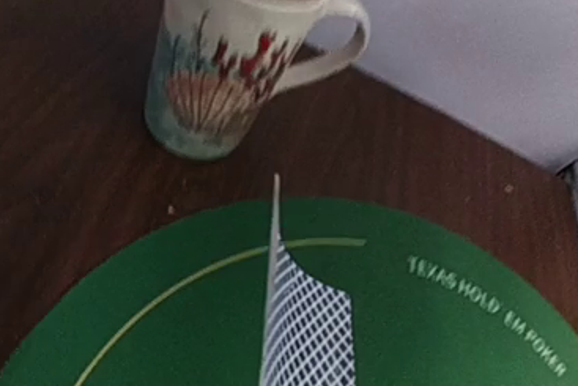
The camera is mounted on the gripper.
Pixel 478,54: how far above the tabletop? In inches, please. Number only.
2.0
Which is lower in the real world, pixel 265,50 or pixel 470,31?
pixel 470,31
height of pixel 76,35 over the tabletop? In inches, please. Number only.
0.0
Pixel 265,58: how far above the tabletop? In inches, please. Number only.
3.9
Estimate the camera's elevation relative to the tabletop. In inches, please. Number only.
10.5
